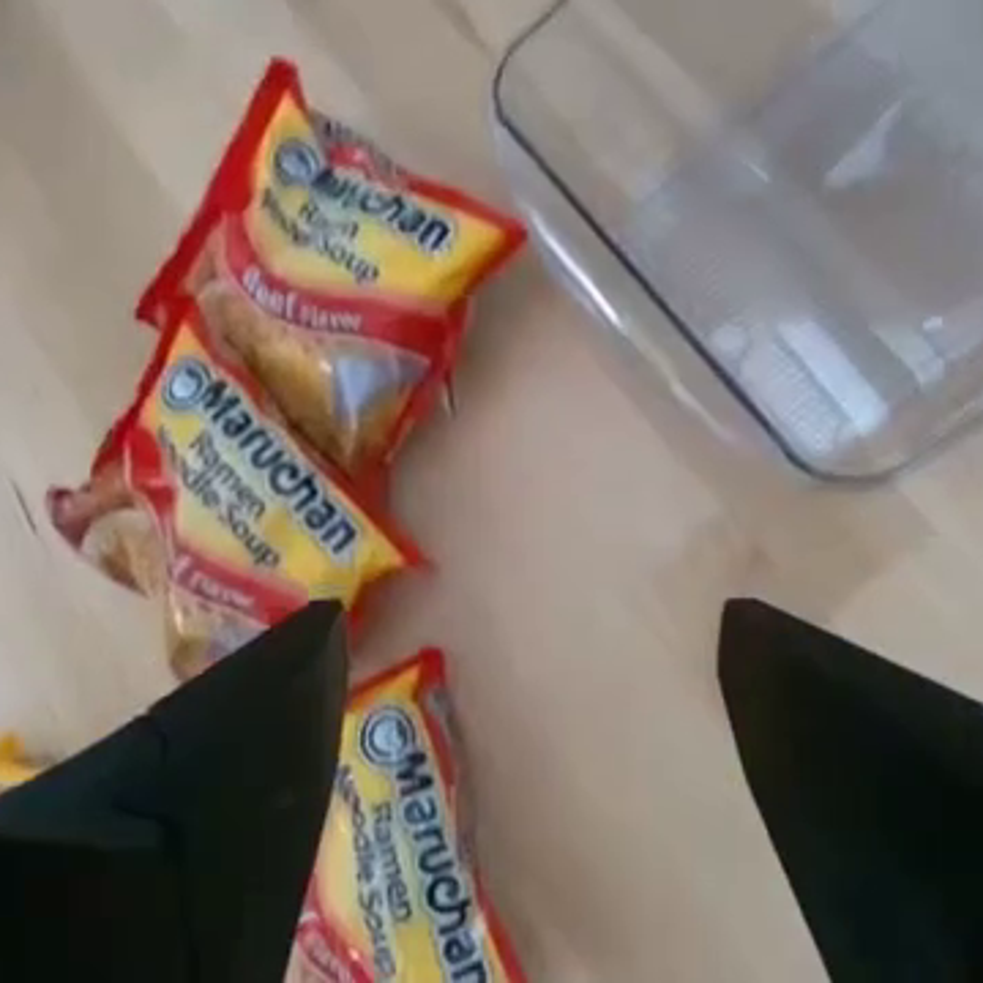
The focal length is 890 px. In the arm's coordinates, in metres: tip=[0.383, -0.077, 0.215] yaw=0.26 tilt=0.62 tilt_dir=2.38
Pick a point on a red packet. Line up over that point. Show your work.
Red packet: at (318, 233)
Going straight down, the gripper lands at: (703, 633)
Offset right in the image ≈ -0.126 m
Offset up in the image ≈ 0.145 m
Image right, in the arm's axes = (cos(yaw), sin(yaw)) = (cos(0.26), sin(0.26)) = (0.966, 0.257)
Image up, in the arm's axes = (-sin(yaw), cos(yaw)) = (-0.257, 0.966)
Move = offset right × image right + offset up × image up = -0.126 × (0.966, 0.257) + 0.145 × (-0.257, 0.966) = (-0.159, 0.108) m
Target = tip + move = (0.383, -0.077) + (-0.159, 0.108) = (0.224, 0.031) m
Length of the move = √((-0.159)² + 0.108²) = 0.192 m
Already lined up (within 0.02 m)? 0.192 ≥ 0.02, so no
